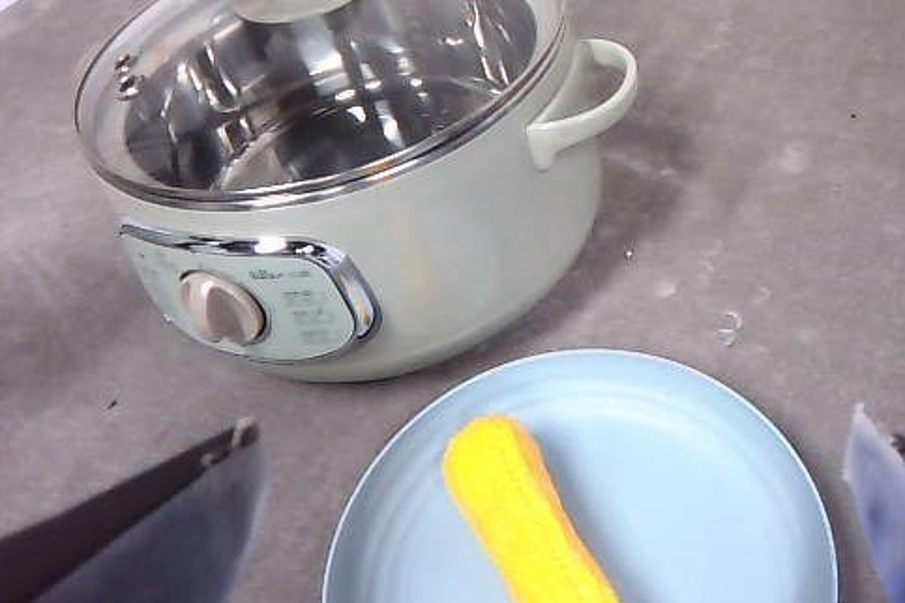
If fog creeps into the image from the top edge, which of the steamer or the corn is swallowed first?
the steamer
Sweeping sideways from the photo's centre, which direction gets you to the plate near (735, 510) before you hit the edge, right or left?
right
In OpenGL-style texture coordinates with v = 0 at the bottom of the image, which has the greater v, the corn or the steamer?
the steamer
